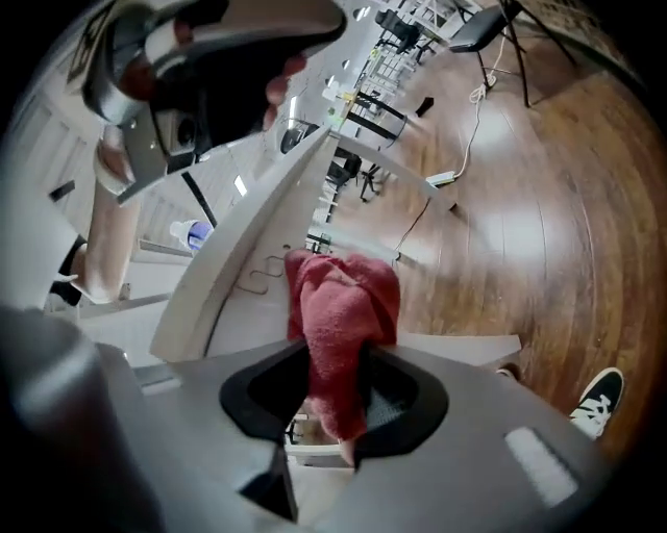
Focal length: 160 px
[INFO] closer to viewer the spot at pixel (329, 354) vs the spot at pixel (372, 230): The spot at pixel (329, 354)
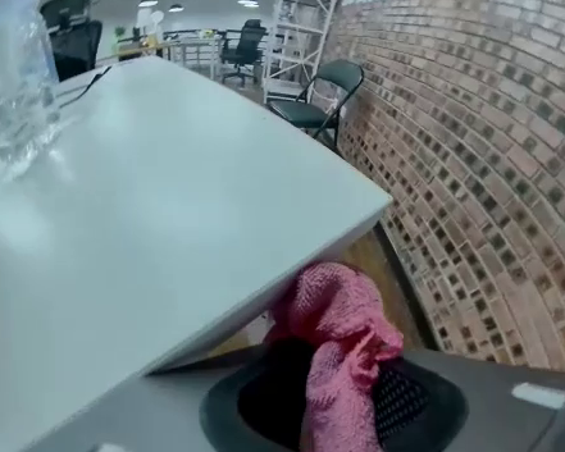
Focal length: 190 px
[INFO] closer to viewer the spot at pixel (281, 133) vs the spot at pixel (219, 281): The spot at pixel (219, 281)
